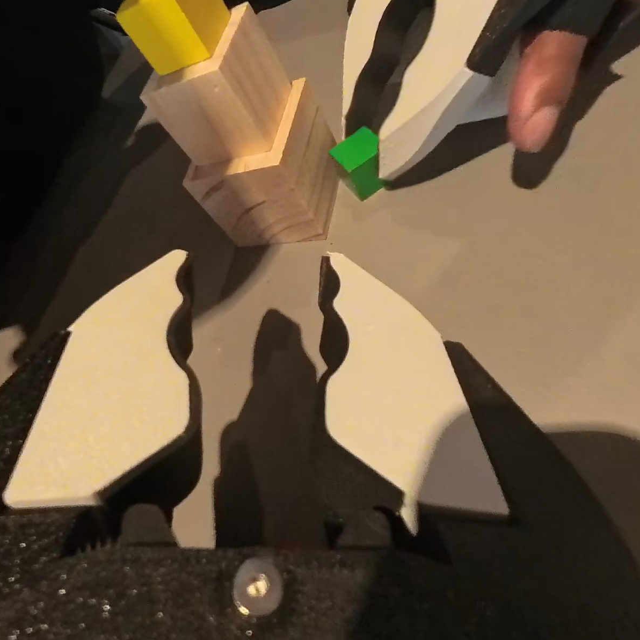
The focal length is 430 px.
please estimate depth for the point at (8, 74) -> 10.9 inches
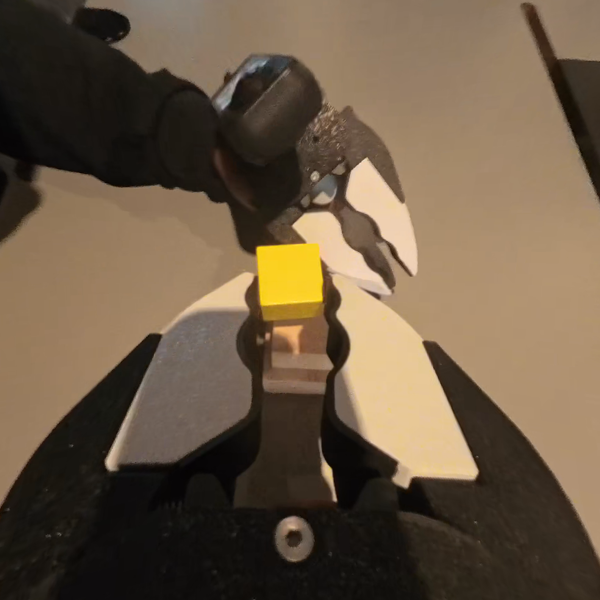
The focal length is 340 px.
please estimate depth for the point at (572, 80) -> 16.8 inches
